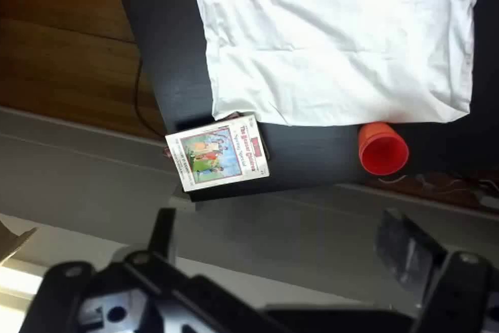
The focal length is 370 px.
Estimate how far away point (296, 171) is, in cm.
80.5
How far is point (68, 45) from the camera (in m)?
1.24
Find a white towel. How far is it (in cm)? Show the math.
Position in the image: (321, 62)
Opposite edges: (207, 63), (472, 63)
Size in pixels = 472 - 207 = 265 px
True size ≈ 45.8 cm
Depth = focal length × true size / size in pixels = 370 × 45.8 / 265 = 63.9 cm
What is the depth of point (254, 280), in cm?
88.8
